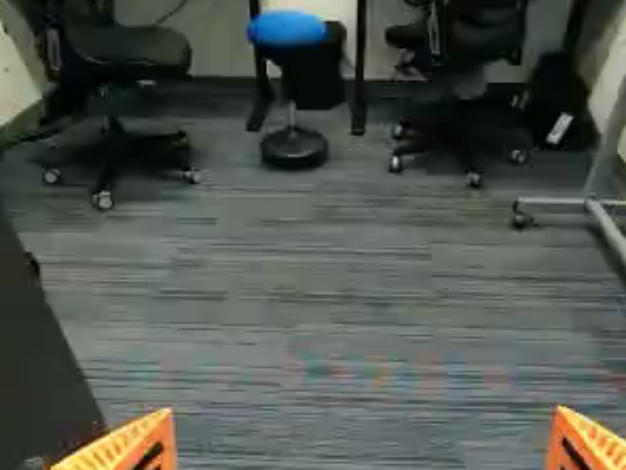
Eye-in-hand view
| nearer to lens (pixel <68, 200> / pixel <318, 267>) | pixel <318, 267> |
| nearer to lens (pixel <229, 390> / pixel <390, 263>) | pixel <229, 390> |
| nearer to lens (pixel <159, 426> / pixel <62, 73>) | pixel <159, 426> |
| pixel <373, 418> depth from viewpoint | 1.19m |
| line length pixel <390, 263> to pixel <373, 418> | 0.66m |
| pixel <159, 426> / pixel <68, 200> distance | 2.19m |
